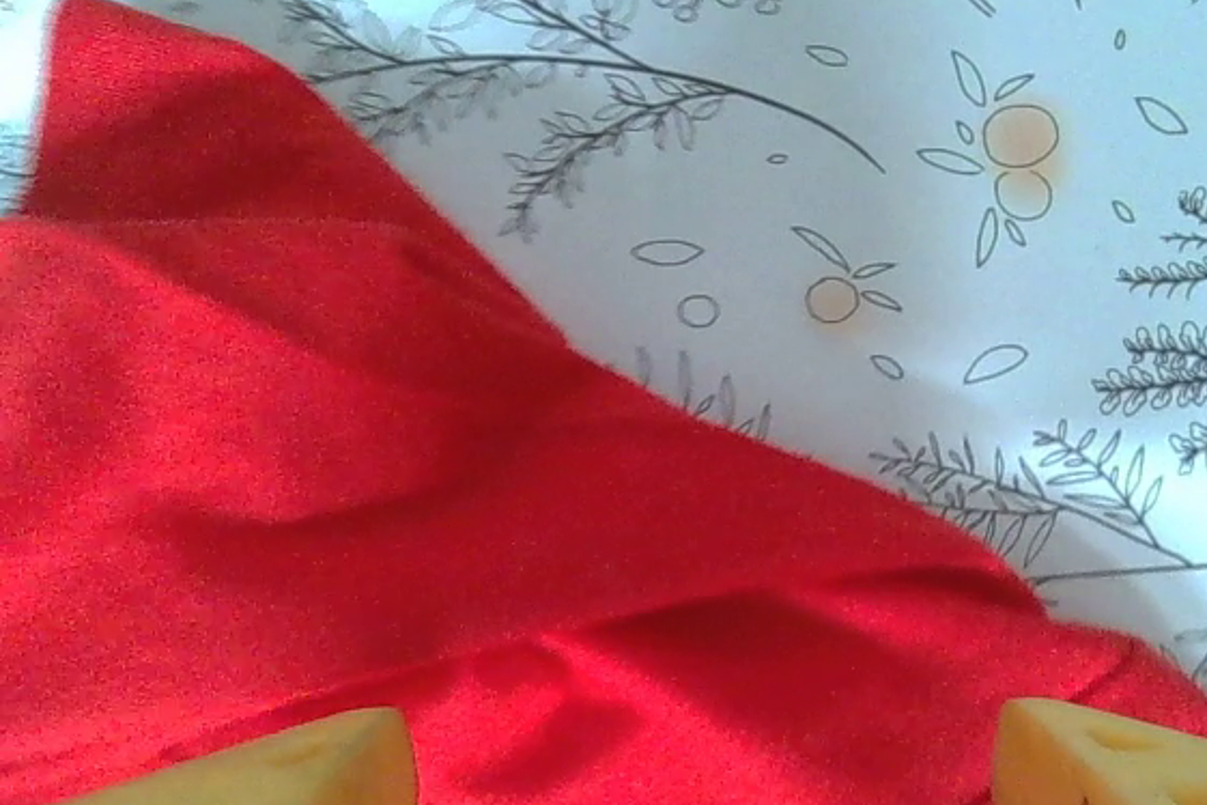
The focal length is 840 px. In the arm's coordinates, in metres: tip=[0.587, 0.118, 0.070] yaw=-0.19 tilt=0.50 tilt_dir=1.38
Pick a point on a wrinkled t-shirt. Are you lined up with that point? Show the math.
Wrinkled t-shirt: pixel (538, 618)
Spot straight below the gripper: (703, 683)
Gap right in the image ≈ -0.022 m
Gap up in the image ≈ 0.011 m
Image right, in the arm's axes = (cos(yaw), sin(yaw)) = (cos(-0.19), sin(-0.19)) = (0.982, -0.189)
Image up, in the arm's axes = (-sin(yaw), cos(yaw)) = (0.189, 0.982)
Move = gap right * image right + gap up * image up = -0.022 * (0.982, -0.189) + 0.011 * (0.189, 0.982) = (-0.020, 0.015) m
Goal = tip + move = (0.587, 0.118) + (-0.020, 0.015) = (0.567, 0.133) m
Length of the move = sqrt((-0.020)^2 + 0.015^2) = 0.025 m
Lined up (within 0.02 m)? 0.025 >= 0.02, so no
